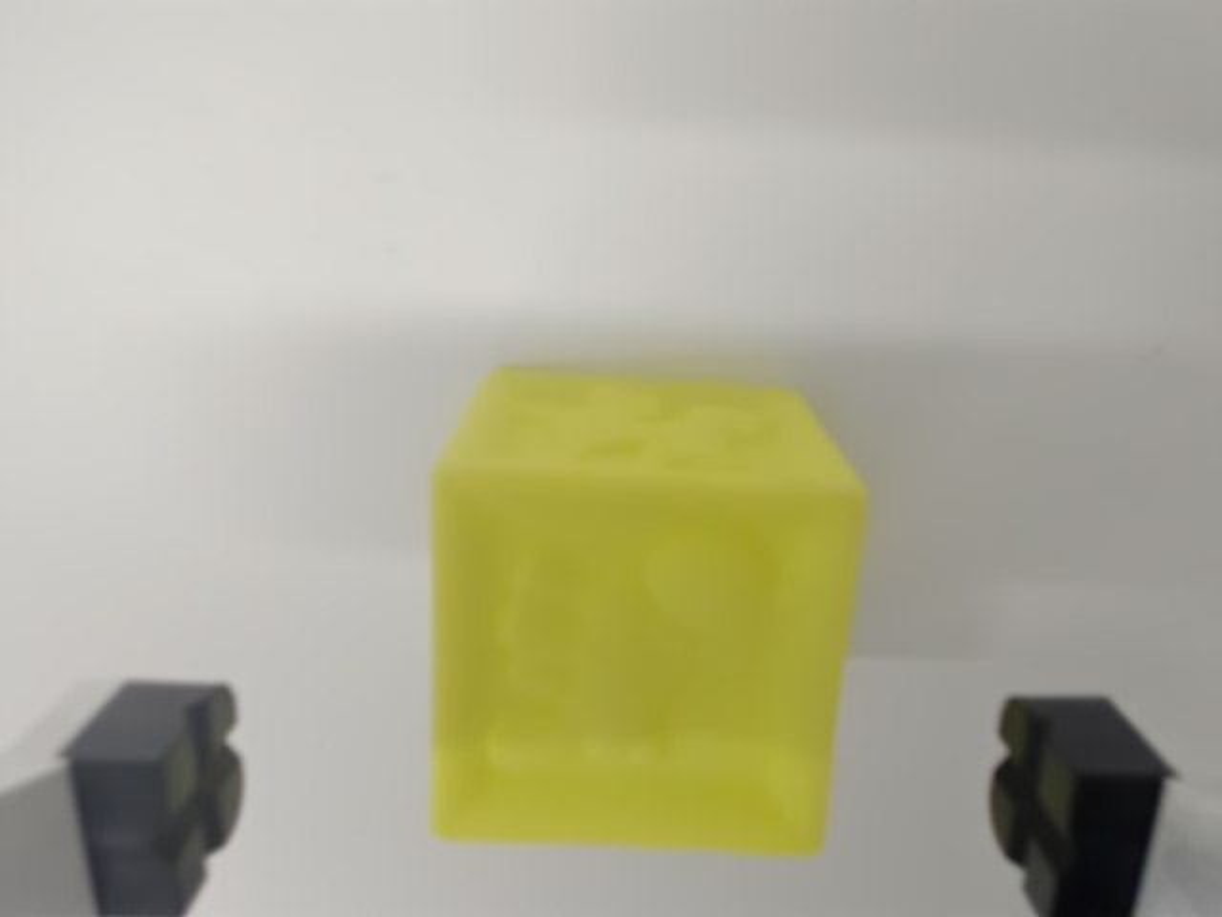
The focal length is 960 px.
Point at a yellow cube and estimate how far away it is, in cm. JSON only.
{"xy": [646, 539], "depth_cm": 12.3}
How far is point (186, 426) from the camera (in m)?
0.17
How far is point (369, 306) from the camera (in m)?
0.17
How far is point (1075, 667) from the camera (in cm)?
18.2
